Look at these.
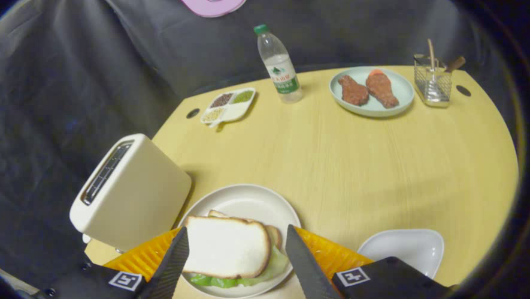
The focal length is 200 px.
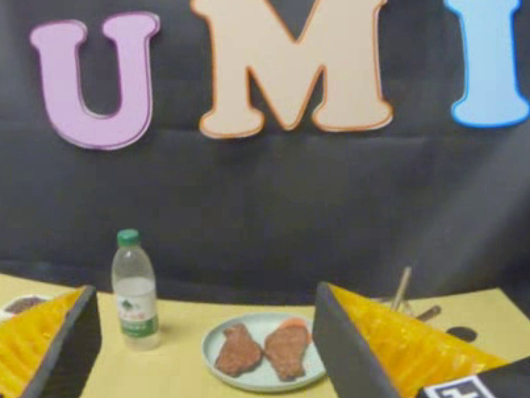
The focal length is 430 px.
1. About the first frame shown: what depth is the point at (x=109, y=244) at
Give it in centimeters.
19.3
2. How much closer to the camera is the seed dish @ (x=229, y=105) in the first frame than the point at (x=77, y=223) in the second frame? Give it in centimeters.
28.9
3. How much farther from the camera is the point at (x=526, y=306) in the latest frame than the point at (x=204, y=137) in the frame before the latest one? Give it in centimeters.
23.4
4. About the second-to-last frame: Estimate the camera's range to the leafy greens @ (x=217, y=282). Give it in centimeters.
20.4
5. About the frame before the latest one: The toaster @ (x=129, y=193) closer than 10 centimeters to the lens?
no
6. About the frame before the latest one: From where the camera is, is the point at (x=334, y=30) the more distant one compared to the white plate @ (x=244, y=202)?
yes
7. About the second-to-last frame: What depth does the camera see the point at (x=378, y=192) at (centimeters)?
25.3
